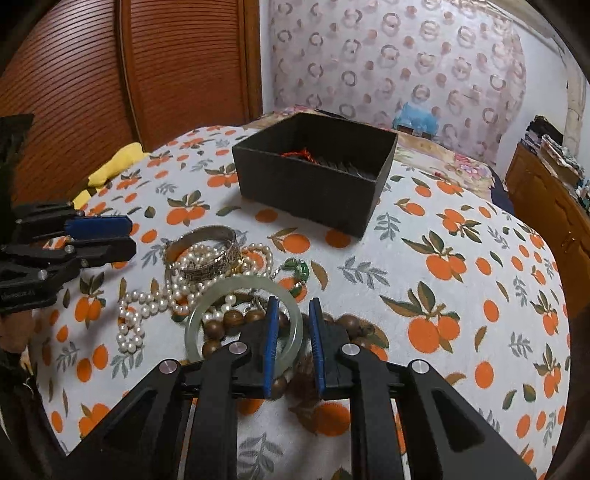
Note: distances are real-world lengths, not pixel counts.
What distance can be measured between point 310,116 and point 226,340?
0.26m

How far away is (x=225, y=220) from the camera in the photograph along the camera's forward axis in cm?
20.3

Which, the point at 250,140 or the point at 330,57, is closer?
the point at 250,140

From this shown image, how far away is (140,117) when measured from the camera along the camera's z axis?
0.62m

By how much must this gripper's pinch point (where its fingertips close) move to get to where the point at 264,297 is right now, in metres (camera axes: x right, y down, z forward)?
(-0.021, -0.004, 0.022)

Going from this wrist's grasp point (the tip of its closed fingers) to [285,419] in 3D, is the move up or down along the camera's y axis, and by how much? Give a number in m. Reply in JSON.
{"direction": "down", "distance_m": 0.057}

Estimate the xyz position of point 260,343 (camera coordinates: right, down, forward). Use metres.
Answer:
(-0.014, 0.039, 0.087)

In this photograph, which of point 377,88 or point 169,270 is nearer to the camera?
point 169,270

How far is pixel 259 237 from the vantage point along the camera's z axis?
0.615 ft

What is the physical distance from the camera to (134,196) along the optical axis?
243 mm

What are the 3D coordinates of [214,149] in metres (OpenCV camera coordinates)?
(-0.123, -0.154, 0.313)

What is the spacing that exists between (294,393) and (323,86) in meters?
2.23

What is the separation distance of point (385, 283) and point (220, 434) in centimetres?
14.5

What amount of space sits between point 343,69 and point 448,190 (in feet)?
6.38

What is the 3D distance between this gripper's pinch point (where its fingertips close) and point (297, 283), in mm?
31

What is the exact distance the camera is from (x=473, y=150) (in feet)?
4.41

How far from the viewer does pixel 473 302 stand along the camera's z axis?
138 mm

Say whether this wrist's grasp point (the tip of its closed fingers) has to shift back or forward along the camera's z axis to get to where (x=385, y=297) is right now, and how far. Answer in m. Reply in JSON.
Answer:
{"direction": "forward", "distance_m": 0.019}

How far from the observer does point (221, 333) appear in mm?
126

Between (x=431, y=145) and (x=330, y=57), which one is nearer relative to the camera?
(x=431, y=145)

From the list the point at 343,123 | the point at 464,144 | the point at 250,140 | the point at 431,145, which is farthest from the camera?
the point at 464,144

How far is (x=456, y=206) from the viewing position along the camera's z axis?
0.22 meters

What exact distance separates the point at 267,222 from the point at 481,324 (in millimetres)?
203

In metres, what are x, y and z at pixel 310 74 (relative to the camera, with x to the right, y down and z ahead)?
(0.150, -1.601, 1.626)

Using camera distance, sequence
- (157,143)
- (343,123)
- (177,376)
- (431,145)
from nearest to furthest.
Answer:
(177,376) → (343,123) → (157,143) → (431,145)

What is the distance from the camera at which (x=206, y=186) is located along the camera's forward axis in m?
0.24

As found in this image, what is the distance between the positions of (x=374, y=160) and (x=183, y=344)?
0.26 m
